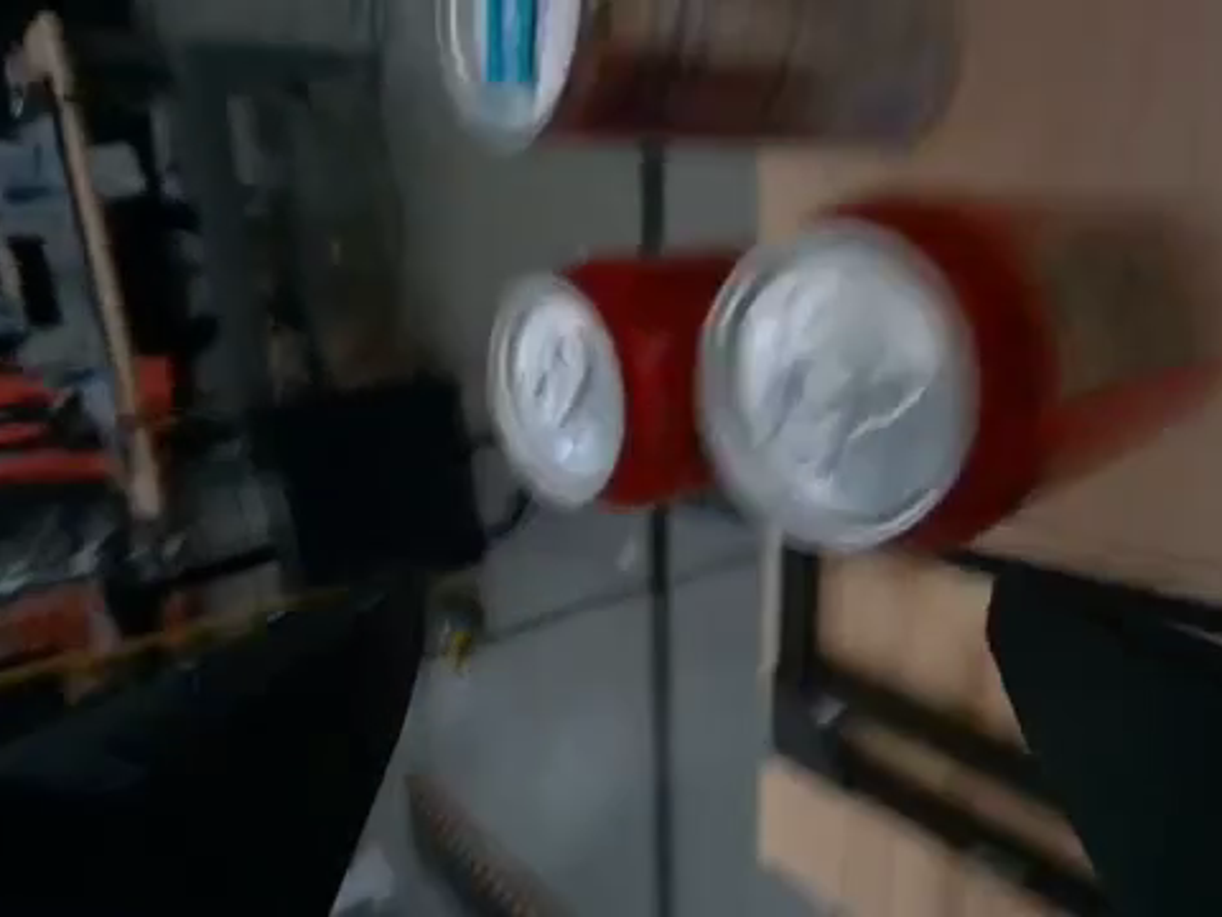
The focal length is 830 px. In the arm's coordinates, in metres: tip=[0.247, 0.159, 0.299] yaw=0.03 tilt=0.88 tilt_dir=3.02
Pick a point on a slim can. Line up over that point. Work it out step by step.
Slim can: at (958, 345)
Where the gripper would land: (883, 547)
Offset right in the image ≈ 0.011 m
Offset up in the image ≈ 0.034 m
Image right, in the arm's axes = (cos(yaw), sin(yaw)) = (cos(0.03), sin(0.03)) = (1.000, 0.030)
Image up, in the arm's axes = (-sin(yaw), cos(yaw)) = (-0.030, 1.000)
Move = offset right × image right + offset up × image up = 0.011 × (1.000, 0.030) + 0.034 × (-0.030, 1.000) = (0.010, 0.034) m
Target = tip + move = (0.247, 0.159) + (0.010, 0.034) = (0.257, 0.193) m
Distance to move = √(0.010² + 0.034²) = 0.035 m
Already lined up (within 0.02 m)? 0.035 ≥ 0.02, so no
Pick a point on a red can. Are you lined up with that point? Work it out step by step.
Red can: at (596, 332)
Where the gripper would land: (883, 547)
Offset right in the image ≈ -0.066 m
Offset up in the image ≈ 0.031 m
Image right, in the arm's axes = (cos(yaw), sin(yaw)) = (cos(0.03), sin(0.03)) = (1.000, 0.030)
Image up, in the arm's axes = (-sin(yaw), cos(yaw)) = (-0.030, 1.000)
Move = offset right × image right + offset up × image up = -0.066 × (1.000, 0.030) + 0.031 × (-0.030, 1.000) = (-0.067, 0.029) m
Target = tip + move = (0.247, 0.159) + (-0.067, 0.029) = (0.180, 0.188) m
Distance to move = √((-0.067)² + 0.029²) = 0.073 m
Lined up (within 0.02 m)? 0.073 ≥ 0.02, so no
